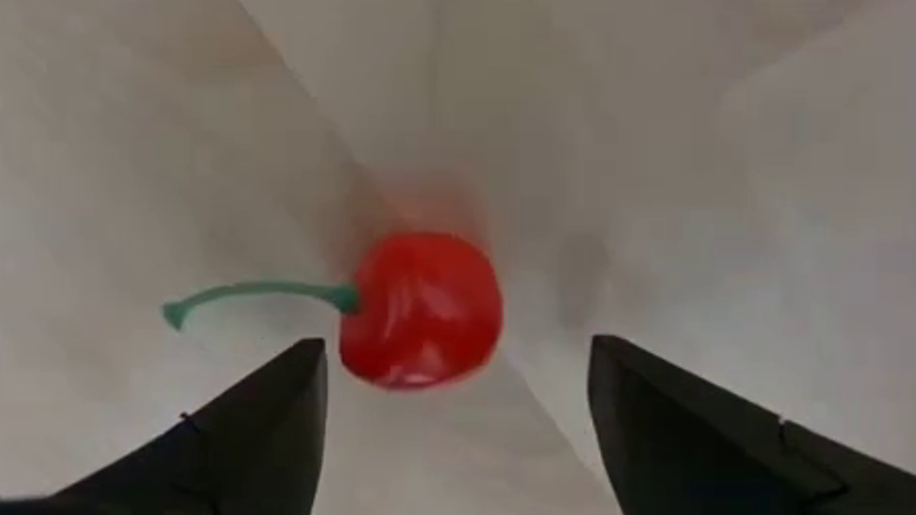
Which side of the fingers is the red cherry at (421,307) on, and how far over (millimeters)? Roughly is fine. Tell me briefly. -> Probably 7 mm to the left.
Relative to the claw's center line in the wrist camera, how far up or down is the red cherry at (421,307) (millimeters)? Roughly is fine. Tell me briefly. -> A correction of 10 mm up.
